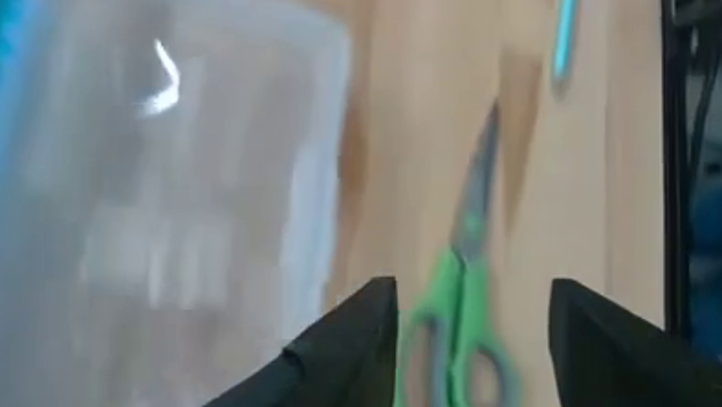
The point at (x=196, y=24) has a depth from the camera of 30.0 centimetres.
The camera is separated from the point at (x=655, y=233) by 38.3 centimetres.
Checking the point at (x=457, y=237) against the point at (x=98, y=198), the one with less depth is the point at (x=98, y=198).
